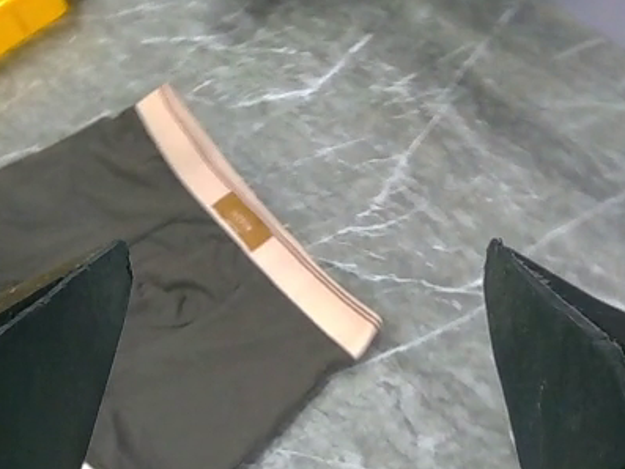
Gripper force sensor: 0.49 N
distance camera the underwear located at [189, 329]
Use centimetres. Answer in a sentence. Answer: Seen from the camera, the underwear located at [189, 329] lies at a depth of 48.2 cm.
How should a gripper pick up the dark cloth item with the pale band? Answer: Pinch a fold of the fabric gently and lift it slowly so it doesn't snag or stretch.
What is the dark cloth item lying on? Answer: On a grey marbled surface
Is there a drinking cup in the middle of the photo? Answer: No, there is no drinking cup there.
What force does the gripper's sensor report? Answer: The gripper's force sensor reports 0.49 N.
How far across, left or right, is the underwear located at [189, 329] from the jaws? Use centimetres. Answer in a sentence. Answer: The TCP must translate sideways to align with the underwear located at [189, 329], by 10.2 cm to the left.
